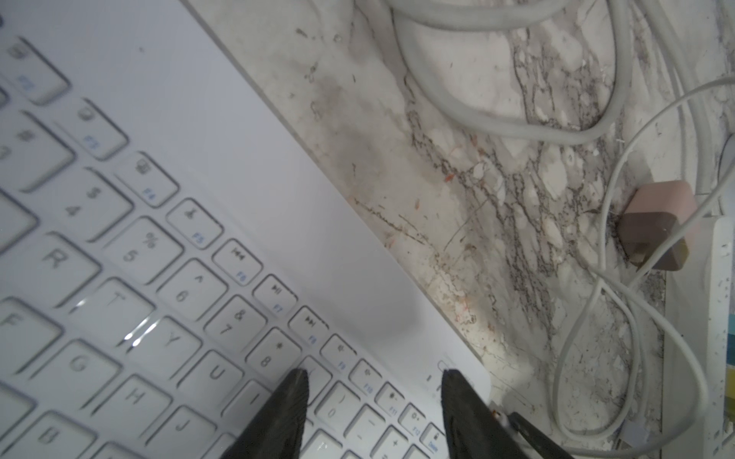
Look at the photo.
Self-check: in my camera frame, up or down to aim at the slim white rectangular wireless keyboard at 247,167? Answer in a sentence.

It's up.

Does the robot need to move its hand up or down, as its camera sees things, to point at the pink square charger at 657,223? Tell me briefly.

Up, toward the pink square charger at 657,223.

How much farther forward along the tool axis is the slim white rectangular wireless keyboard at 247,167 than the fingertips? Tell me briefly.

About 0.023 m, forward only.

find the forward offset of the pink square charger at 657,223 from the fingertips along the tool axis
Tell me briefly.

Still 0.091 m.

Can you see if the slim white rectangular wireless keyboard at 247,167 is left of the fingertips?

Yes

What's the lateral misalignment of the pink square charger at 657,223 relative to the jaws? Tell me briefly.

Just about 0.187 m to the right.

